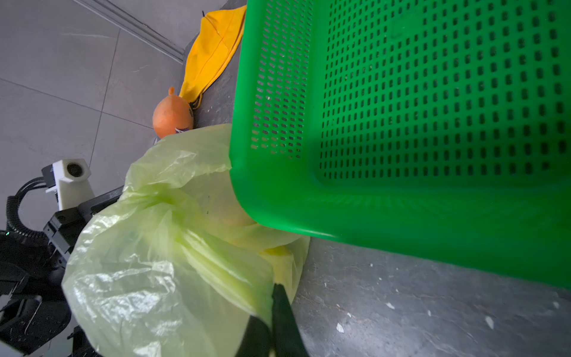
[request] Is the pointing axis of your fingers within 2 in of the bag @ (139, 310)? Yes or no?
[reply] No
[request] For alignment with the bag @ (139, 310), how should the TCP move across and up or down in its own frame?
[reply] 3.2 in left and 1.2 in down
